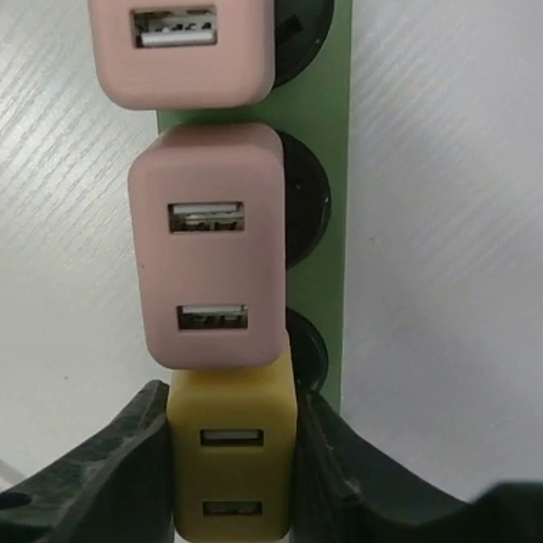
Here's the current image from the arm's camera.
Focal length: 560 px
(1) which way from the jaws is the green power strip in the image, right or left?
Solution: right
(2) Vertically in the frame, which direction is the yellow USB plug from the green power strip: down or up?
Solution: down
